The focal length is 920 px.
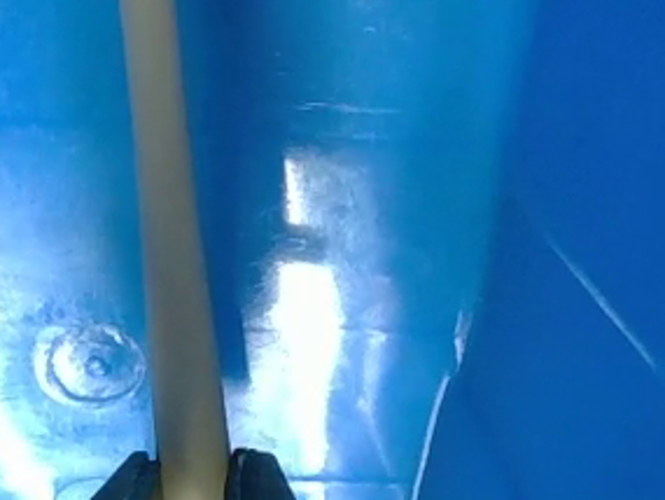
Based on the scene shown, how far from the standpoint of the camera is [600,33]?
12.2 cm

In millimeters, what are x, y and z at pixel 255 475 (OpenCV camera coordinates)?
(-11, 32, 127)

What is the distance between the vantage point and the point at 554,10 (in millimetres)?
135

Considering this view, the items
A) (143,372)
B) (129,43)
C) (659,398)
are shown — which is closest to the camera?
(659,398)

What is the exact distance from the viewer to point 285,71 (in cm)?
13.8

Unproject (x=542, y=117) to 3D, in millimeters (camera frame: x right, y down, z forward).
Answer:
(30, -18, 137)

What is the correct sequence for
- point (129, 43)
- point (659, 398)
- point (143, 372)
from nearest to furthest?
point (659, 398)
point (129, 43)
point (143, 372)

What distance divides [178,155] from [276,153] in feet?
0.055

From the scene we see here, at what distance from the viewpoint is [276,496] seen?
0.117 meters

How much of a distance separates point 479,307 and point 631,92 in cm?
5.4

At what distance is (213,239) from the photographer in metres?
0.148

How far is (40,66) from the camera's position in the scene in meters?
0.132

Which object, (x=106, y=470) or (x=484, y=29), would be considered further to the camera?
(x=106, y=470)

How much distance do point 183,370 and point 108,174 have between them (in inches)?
1.27

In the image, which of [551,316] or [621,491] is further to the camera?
[551,316]

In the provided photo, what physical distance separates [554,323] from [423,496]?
62mm

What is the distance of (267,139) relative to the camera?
5.61 inches

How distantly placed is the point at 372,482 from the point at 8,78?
9.9 cm

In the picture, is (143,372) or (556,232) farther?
(143,372)

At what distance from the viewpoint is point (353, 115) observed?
143 mm

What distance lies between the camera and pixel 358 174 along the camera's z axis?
14.7cm

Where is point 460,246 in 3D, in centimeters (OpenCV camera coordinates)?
(2.1, 0.0, 15.6)
